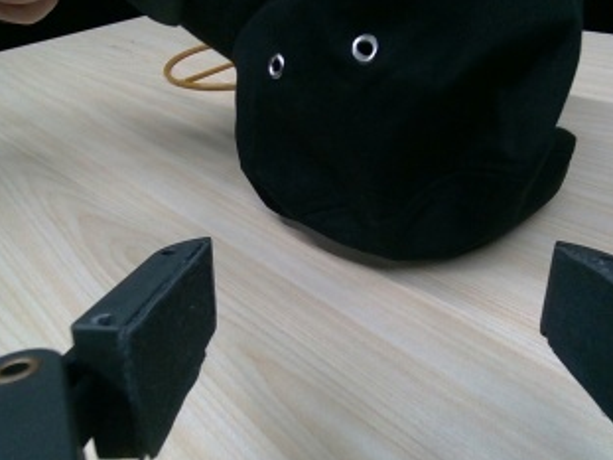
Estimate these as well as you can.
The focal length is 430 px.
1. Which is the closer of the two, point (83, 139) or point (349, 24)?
Pretty sure it's point (349, 24).
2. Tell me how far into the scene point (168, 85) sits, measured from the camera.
Depth: 43.0 cm.
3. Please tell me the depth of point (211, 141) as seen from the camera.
Around 32.9 cm.
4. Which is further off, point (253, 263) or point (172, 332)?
Point (253, 263) is further.
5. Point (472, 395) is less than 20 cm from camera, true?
yes
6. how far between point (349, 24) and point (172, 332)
Roughly 12.8 cm in a straight line.
